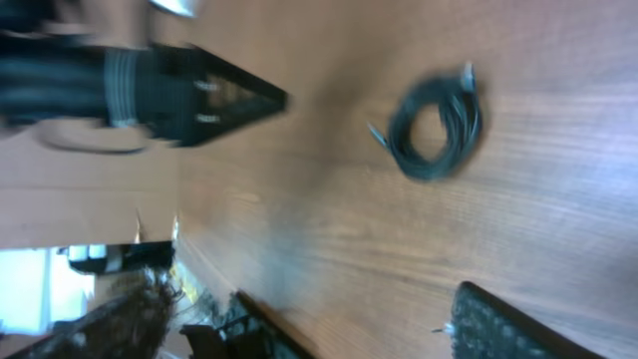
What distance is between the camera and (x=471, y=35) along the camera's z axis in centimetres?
30.6

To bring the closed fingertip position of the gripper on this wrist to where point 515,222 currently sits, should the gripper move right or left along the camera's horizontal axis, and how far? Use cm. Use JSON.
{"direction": "right", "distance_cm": 17.1}

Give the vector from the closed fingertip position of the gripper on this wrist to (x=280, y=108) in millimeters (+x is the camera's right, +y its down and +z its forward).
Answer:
(-26, -86, 143)

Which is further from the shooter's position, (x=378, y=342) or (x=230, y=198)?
(x=230, y=198)

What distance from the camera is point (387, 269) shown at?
0.375 meters

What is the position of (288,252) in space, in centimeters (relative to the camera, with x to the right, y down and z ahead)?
(-4.4, 12.0, 52.2)

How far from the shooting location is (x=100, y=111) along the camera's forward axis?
23.3 cm

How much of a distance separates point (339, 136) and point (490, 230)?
221 millimetres

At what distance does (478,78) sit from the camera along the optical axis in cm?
30.0

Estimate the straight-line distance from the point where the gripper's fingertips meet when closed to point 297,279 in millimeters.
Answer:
429

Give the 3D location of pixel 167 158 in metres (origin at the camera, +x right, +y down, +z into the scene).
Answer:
(-0.468, -0.064, 1.019)

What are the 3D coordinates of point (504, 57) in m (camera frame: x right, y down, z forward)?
(0.166, -0.107, 0.283)

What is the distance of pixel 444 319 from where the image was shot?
321mm

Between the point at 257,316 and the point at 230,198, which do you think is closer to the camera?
the point at 257,316

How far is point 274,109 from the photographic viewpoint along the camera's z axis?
0.237 meters

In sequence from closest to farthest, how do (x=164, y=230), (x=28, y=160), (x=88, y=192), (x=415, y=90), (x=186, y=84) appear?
(x=186, y=84) → (x=415, y=90) → (x=28, y=160) → (x=88, y=192) → (x=164, y=230)

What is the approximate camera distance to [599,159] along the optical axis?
0.233 meters

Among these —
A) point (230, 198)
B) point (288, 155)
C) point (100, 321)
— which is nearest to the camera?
point (100, 321)

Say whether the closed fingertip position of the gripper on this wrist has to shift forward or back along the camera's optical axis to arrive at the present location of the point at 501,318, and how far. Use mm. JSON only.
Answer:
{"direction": "back", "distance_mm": 24}

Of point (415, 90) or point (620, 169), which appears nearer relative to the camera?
point (620, 169)

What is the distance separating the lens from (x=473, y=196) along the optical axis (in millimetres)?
302

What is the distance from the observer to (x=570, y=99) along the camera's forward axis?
0.809 feet

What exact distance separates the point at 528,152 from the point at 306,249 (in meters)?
0.320

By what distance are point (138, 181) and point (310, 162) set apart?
0.746 meters

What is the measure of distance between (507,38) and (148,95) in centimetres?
29.8

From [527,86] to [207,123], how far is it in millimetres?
260

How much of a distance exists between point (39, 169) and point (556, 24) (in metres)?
1.099
